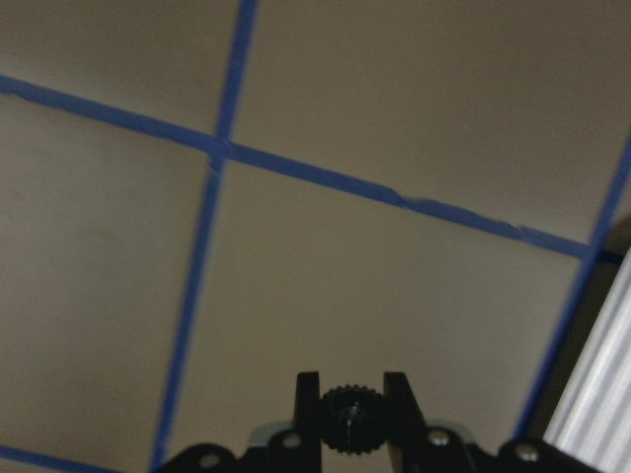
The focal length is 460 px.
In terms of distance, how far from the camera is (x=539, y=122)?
273 mm

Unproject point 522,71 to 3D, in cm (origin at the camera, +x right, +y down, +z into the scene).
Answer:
(11.8, -9.6, 26.5)

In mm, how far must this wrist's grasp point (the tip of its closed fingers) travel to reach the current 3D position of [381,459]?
204

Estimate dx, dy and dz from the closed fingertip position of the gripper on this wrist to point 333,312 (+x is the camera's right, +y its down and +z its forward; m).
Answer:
(-0.001, -0.008, 0.139)

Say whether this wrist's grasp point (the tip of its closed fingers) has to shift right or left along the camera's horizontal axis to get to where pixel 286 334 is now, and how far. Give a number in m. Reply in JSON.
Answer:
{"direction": "left", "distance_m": 0.032}

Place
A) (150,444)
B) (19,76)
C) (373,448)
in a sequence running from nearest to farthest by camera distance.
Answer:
(373,448), (19,76), (150,444)

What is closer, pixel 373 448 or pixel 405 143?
pixel 373 448

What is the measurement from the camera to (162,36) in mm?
254

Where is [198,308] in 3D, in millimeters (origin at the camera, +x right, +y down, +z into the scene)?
(-76, 47, 295)

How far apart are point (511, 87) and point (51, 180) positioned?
0.276 meters

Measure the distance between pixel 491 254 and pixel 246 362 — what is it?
0.571ft

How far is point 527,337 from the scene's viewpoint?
0.309 m

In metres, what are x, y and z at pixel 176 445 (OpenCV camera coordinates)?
(-0.098, 0.147, 0.320)

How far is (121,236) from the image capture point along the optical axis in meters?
0.282

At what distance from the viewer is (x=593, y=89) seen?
269 mm

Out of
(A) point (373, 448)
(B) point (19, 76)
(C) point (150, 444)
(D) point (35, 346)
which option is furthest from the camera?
(C) point (150, 444)

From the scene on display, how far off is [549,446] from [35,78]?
11.65 inches

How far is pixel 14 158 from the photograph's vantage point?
0.268 metres

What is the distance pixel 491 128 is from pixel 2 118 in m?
0.285

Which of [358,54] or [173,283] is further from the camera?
[173,283]

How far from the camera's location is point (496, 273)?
0.296 meters

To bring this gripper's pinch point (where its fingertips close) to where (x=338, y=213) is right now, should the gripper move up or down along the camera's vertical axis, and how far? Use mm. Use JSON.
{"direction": "up", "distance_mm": 72}

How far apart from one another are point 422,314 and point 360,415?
0.180m

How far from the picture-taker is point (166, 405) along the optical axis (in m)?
0.312

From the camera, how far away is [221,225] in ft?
0.924

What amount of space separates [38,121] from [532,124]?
0.289m

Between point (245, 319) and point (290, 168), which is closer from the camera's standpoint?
point (290, 168)
